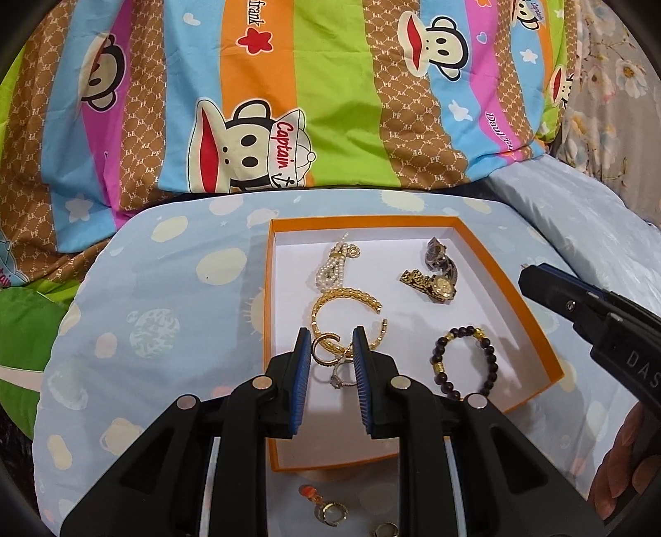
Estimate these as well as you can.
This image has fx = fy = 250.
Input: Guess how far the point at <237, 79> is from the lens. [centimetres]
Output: It's 31.5 cm away.
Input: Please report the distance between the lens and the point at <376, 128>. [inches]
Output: Roughly 16.1 in.
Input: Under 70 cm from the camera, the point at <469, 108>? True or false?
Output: true
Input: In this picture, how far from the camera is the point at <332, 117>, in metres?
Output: Roughly 0.381 m.
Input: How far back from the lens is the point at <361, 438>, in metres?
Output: It's about 0.129 m away.
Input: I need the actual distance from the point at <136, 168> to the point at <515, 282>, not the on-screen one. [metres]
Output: It's about 0.597 m.
